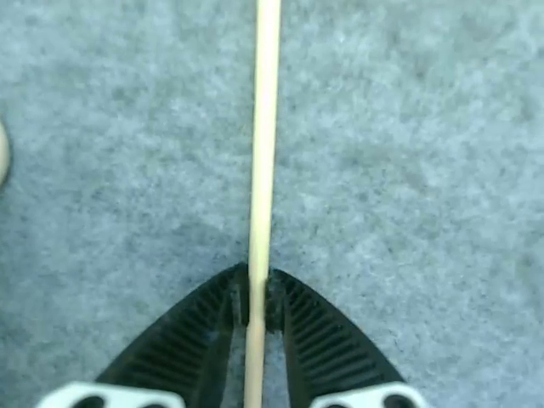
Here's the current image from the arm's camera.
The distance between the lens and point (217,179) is 10.9 cm.
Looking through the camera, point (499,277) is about 11.9 cm away.
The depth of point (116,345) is 12.1 cm.
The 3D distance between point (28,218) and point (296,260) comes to 7.8 cm.
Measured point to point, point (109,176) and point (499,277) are 12.0 cm apart.
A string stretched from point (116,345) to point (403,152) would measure 10.6 cm.
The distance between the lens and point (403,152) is 10.9 cm.
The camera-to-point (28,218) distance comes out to 11.0 cm.
